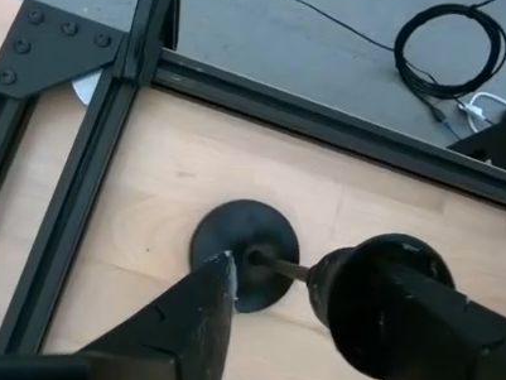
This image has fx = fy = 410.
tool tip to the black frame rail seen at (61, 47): 19.1 cm
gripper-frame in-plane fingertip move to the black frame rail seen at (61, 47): 11.6 cm left, 5.4 cm up
